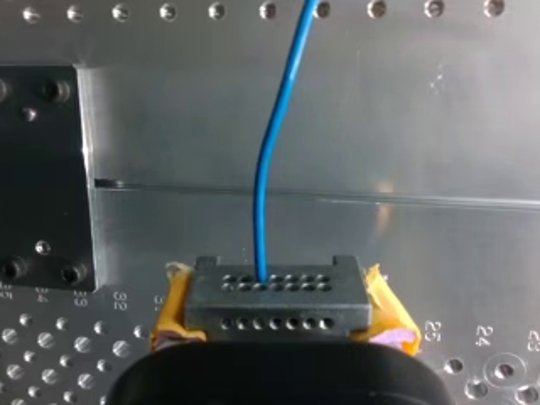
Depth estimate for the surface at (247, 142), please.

Roughly 0.208m.

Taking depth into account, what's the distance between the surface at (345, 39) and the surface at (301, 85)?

Roughly 0.023m.

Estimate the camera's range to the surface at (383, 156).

Roughly 0.199m.

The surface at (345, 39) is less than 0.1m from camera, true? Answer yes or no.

No.

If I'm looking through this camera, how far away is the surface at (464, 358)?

Roughly 0.211m.

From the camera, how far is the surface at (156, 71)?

Roughly 0.208m.

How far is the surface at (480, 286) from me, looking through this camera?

Roughly 0.203m.

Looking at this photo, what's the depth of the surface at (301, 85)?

Roughly 0.199m.

